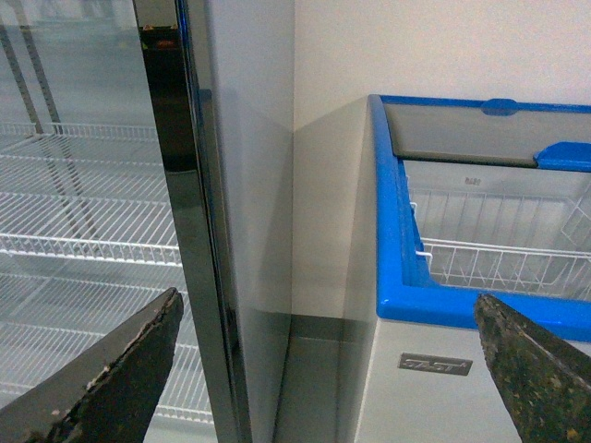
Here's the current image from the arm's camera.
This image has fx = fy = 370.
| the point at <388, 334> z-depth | 35 cm |
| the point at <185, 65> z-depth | 25 cm |
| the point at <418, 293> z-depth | 34 cm |
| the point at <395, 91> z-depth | 77 cm |
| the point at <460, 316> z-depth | 33 cm |
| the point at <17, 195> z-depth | 64 cm |
